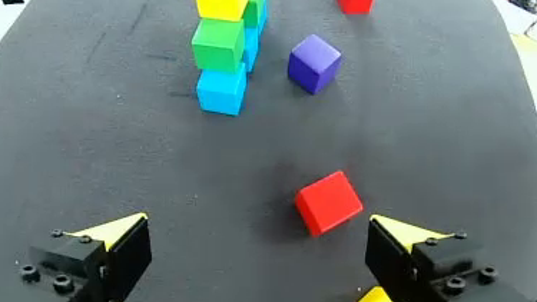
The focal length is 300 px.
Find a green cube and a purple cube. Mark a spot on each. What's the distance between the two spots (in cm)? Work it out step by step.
Green cube: pixel (216, 39), depth ≈ 19.9 cm
Purple cube: pixel (315, 60), depth ≈ 22.6 cm
Difference across the image ≈ 7.3 cm
Depth difference = 22.6 - 19.9 = 2.7 cm
Total distance = √(difference across the image² + depth difference²) = √(7.3² + 2.7²) = 7.8 cm
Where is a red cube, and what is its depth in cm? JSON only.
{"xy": [327, 202], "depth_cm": 17.3}
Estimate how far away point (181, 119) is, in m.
0.23
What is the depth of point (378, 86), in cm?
25.1
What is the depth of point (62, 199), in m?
0.20
